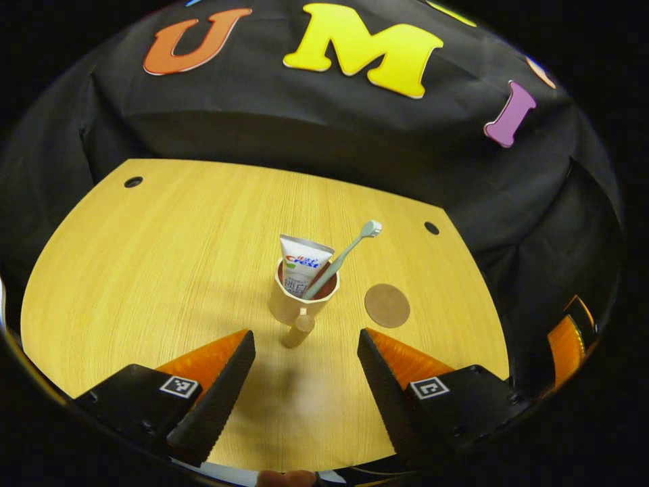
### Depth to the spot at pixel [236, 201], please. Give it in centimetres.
41.3 cm

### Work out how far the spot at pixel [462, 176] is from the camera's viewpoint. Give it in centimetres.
55.0 cm

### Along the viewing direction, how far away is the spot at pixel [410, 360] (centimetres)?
9.7 cm

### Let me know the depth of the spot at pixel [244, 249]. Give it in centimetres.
33.5 cm

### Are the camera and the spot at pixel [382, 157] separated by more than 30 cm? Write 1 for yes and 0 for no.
1

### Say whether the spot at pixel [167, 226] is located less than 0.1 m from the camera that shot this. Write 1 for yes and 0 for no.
0

